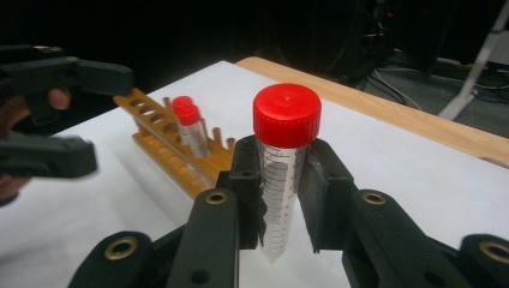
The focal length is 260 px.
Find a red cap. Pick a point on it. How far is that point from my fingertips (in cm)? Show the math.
Where the fingertips would meet: at (274, 158), depth: about 11.2 cm
Red cap: at (287, 105), depth: about 7.0 cm
Forward = object depth - fingertip depth = 7.0 - 11.2 = -4.2 cm
Right of the fingertips: about 0.0 cm
Down from the fingertips: about -1.7 cm
Straight-line distance = sqrt(forward^2 + right^2 + down^2) = sqrt((-4.2)^2 + 0.0^2 + (-1.7)^2) = 4.5 cm
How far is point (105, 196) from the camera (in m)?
0.341
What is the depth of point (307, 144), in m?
0.075
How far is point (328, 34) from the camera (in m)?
1.443
